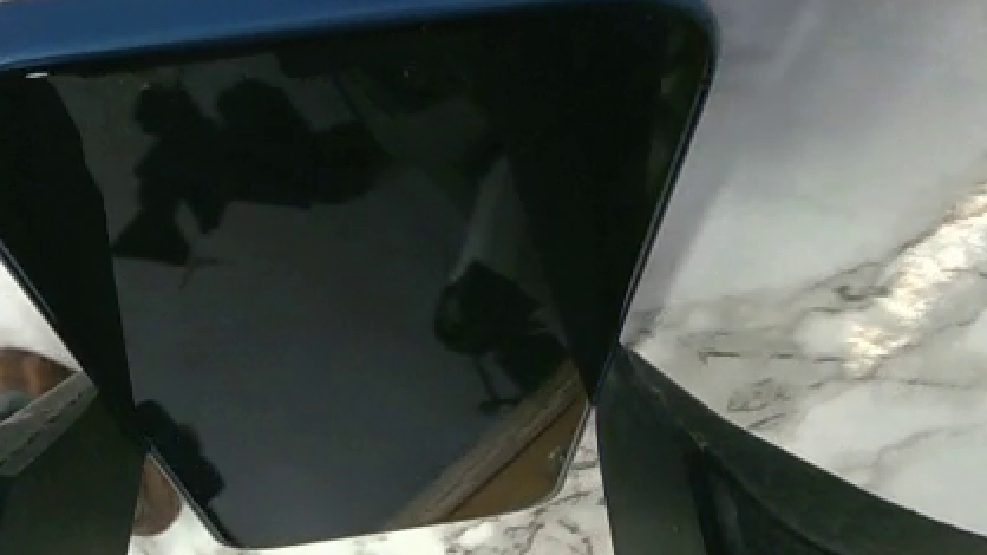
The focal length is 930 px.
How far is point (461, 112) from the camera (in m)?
0.086
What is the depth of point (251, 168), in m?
0.090
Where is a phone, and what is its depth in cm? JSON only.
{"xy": [324, 209], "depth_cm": 9.7}
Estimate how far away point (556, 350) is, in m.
0.132
